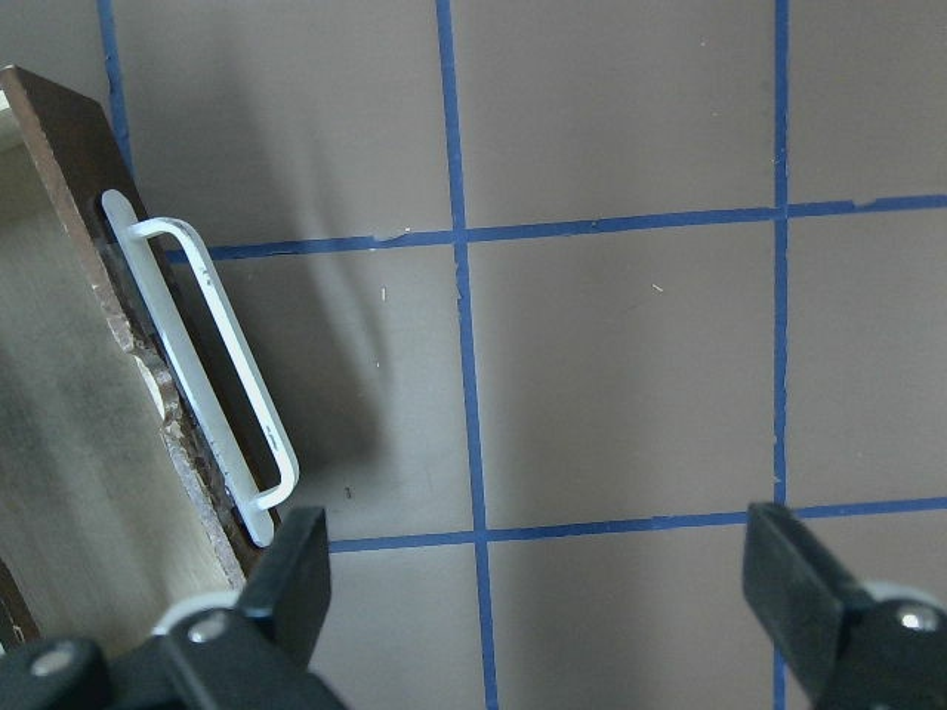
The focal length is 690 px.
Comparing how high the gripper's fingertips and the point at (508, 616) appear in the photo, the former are higher.
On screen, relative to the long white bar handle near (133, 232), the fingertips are lower.
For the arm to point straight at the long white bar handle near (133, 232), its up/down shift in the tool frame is 6 cm up.
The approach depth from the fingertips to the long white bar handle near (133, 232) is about 20 cm.
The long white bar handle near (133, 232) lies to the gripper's left.
